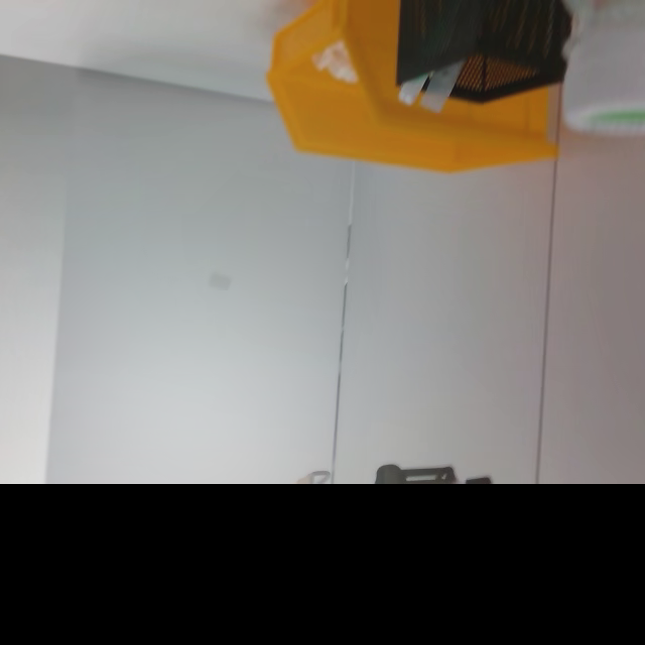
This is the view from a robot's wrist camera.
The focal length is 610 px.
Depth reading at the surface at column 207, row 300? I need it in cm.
Approximately 86.3 centimeters.
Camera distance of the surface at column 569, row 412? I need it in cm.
Looks like 55.7 centimeters.
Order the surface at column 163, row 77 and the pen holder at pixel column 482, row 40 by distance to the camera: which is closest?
the pen holder at pixel column 482, row 40
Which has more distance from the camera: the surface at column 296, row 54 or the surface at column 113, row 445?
The surface at column 113, row 445, I'd say.
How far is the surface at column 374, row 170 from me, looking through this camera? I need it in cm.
Looks like 90.2 centimeters.
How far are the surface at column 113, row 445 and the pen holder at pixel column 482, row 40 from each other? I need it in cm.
They're about 71.9 centimeters apart.
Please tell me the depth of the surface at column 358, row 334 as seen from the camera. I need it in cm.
Depth: 90.7 centimeters.
